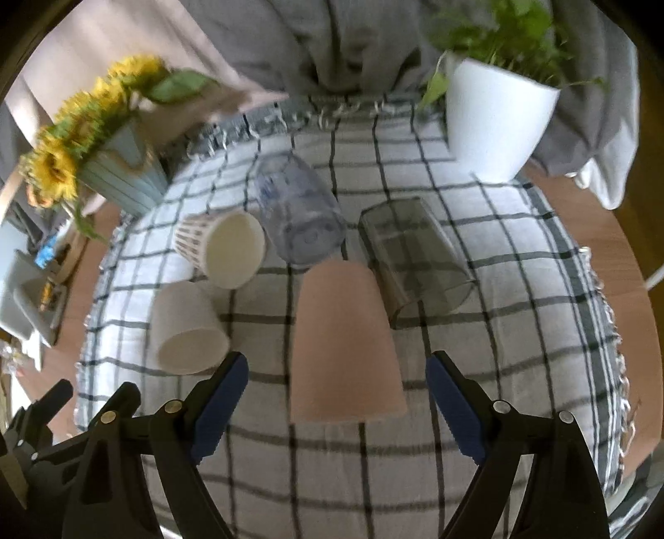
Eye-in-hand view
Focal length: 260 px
farther from camera: the point at (x=498, y=158) or the pink plastic cup located at (x=344, y=344)?
The farther one is the point at (x=498, y=158).
Seen from the camera, which is farther off, the white plant pot located at (x=498, y=120) or the point at (x=362, y=368)?
I'd go with the white plant pot located at (x=498, y=120).
What's the z-distance of the checked cloth located at (x=518, y=265) from the camera?
The camera is 8.3 inches from the checked cloth located at (x=518, y=265).
From where the camera sits, does the point at (x=411, y=152) lie nearer than the point at (x=261, y=380)? True or false?
False.
Which one is closer to the lens, the point at (x=323, y=251) or the point at (x=284, y=437), in this image?
Should be the point at (x=284, y=437).
What depth would a depth sensor at the camera report for the point at (x=354, y=342)?
It's roughly 5.7 inches from the lens.
Distance, the point at (x=498, y=158) to the white plant pot located at (x=498, y=120)?
That's roughly 2.2 inches.
